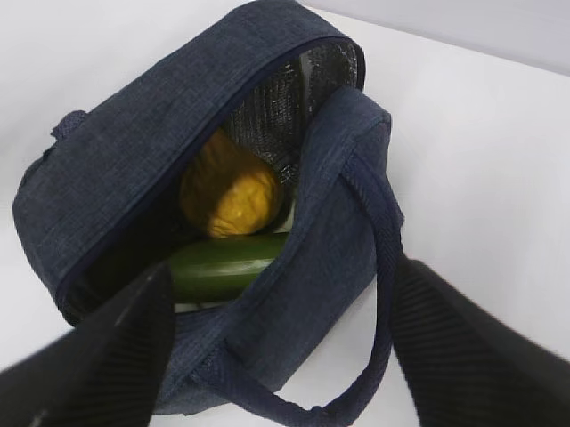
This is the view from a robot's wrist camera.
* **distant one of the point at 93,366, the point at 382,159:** the point at 382,159
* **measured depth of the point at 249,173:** 11 in
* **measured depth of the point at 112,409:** 3 in
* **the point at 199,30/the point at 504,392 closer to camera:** the point at 504,392
